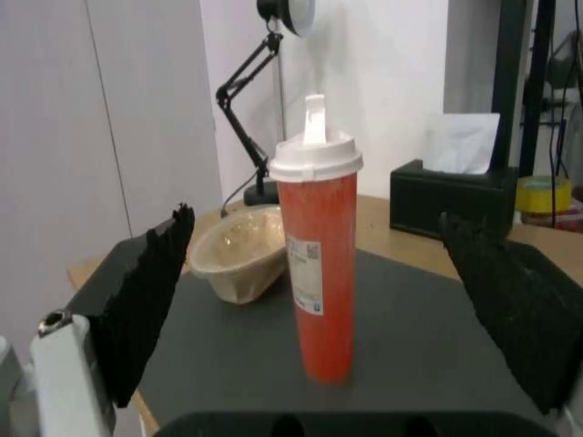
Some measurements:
Query: Verify: the cup near (320, 254) has smaller depth from the camera than the point at (161, 143).
Result: yes
Query: Quick one: depth of the point at (205, 102)? Report lengths in cm.
Result: 124.2
Query: Any idea how far the cup near (320, 254) is from the point at (205, 102)? Report lengths in cm.
Result: 112.3
Query: Depth of the point at (319, 251) from the viewer? Report lengths in cm.
Result: 26.6
Query: Tell me how far into the scene the point at (410, 151) sits, measured from the camera. Report lengths in cm.
Result: 73.5
Query: depth from camera for the point at (342, 171)
Report lengths in cm.
Result: 25.1
